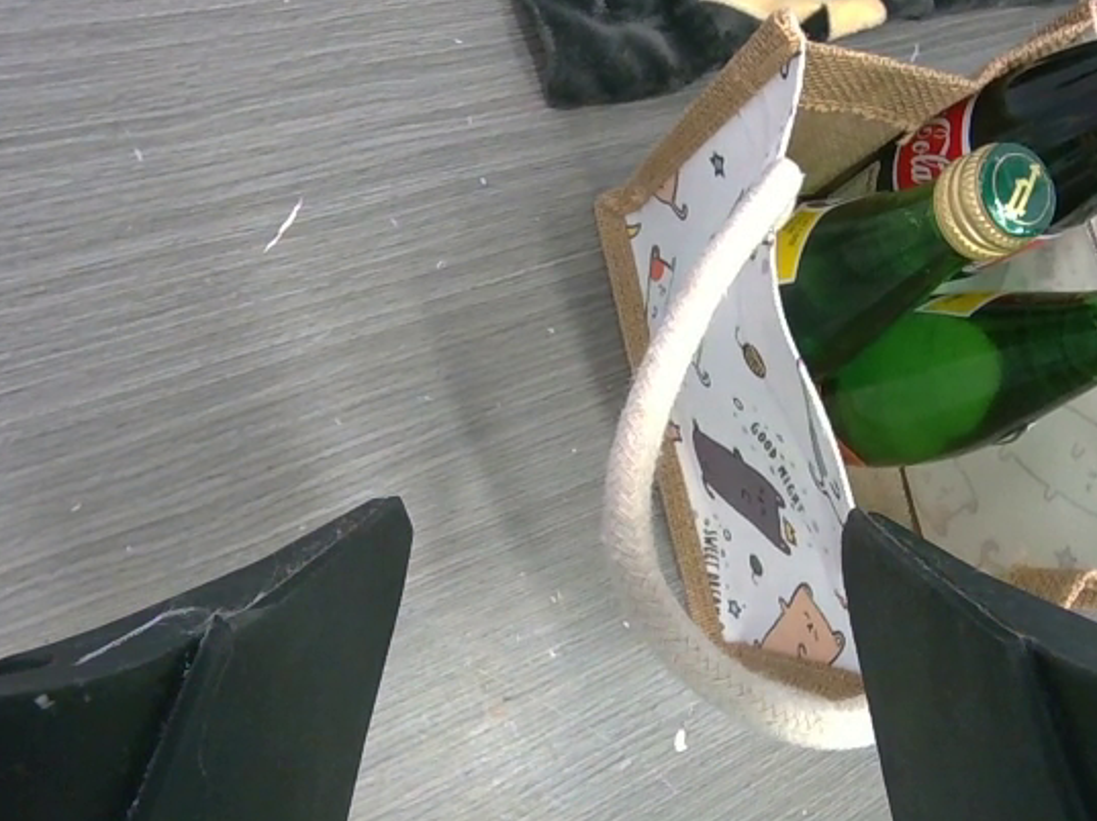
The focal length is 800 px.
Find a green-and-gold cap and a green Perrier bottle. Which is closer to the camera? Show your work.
Green-and-gold cap: at (995, 199), depth ≈ 19.6 cm
Green Perrier bottle: at (973, 364), depth ≈ 27.5 cm
Compare the depths: 19.6 < 27.5
Answer: green-and-gold cap
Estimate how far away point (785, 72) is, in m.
0.225
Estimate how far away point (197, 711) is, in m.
0.078
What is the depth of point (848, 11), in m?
0.403
